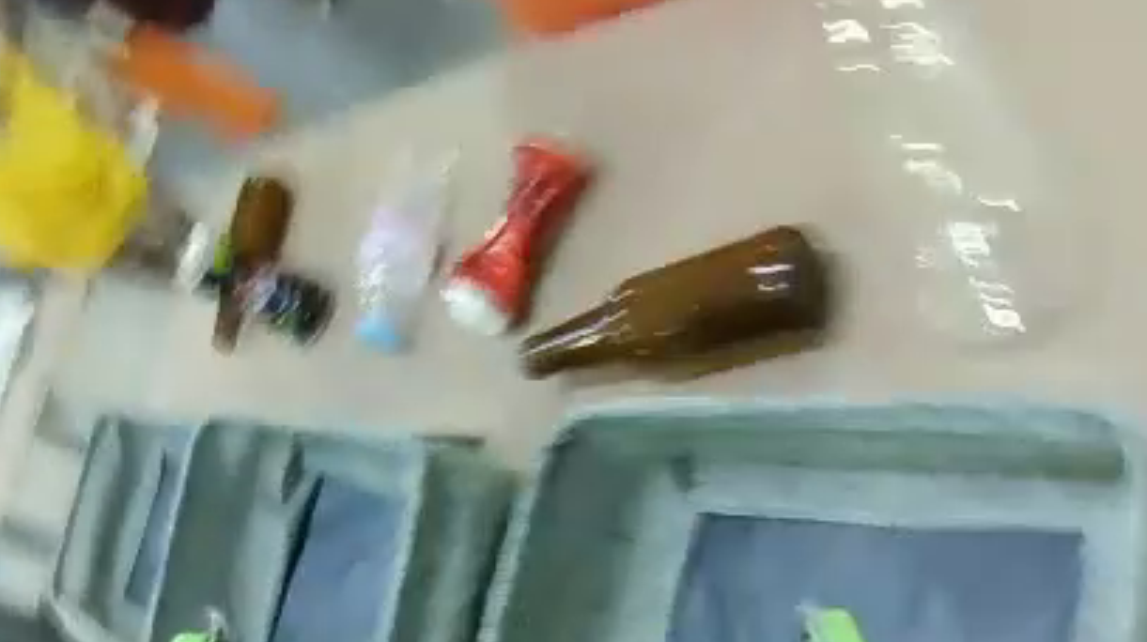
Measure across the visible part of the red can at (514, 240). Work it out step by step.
Actual size ≈ 12.8 cm
Edges: (475, 323), (559, 148)
Size in pixels = sqrt((559 - 475)^2 + (323 - 148)^2) = 194 px
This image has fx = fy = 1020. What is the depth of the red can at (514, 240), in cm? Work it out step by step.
Depth = focal length * actual size / size in pixels = 1020 * 12.8 / 194 = 67.3 cm
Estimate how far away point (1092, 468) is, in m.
0.330
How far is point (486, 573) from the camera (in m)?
0.558
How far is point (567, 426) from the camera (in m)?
0.471
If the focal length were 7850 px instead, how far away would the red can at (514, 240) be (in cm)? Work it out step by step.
Depth = focal length * actual size / size in pixels = 7850 * 12.8 / 194 = 517.9 cm
